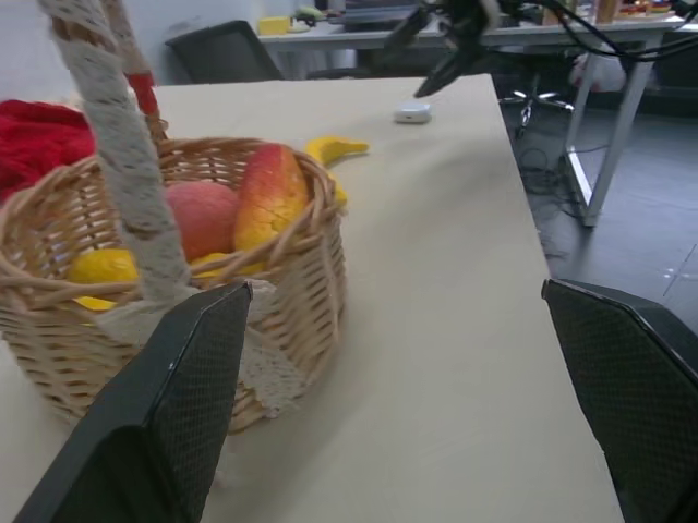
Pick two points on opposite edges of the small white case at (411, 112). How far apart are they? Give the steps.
Physical size ≈ 5.0 cm
Opposite edges: (395, 112), (431, 112)
Apparent size = 431 − 395 = 36 px
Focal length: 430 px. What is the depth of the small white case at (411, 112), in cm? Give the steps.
Distance = focal length × physical size ÷ apparent size = 430 × 5.0 ÷ 36 = 59.7 cm
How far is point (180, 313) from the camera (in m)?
0.077
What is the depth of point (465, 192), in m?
0.439
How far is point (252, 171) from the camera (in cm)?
27.8
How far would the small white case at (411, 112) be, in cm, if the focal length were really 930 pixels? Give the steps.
Distance = focal length × physical size ÷ apparent size = 930 × 5.0 ÷ 36 = 129.2 cm
